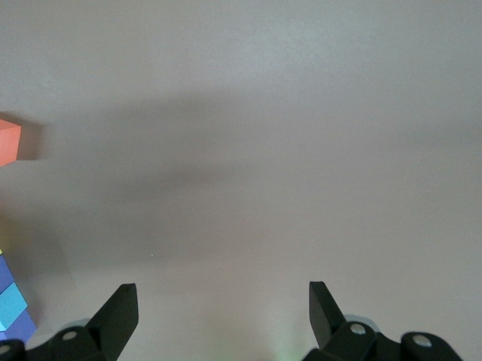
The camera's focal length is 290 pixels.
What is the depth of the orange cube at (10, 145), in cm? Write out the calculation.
Actual size ≈ 6.3 cm
Edge pixels: (10, 122), (10, 162)
Size in the image = 162 - 122 = 40 px
Distance = focal length * actual size / size in the image = 290 * 6.3 / 40 = 45.7 cm
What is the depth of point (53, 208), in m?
0.514
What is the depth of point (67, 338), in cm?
10.1
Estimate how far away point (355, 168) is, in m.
0.513
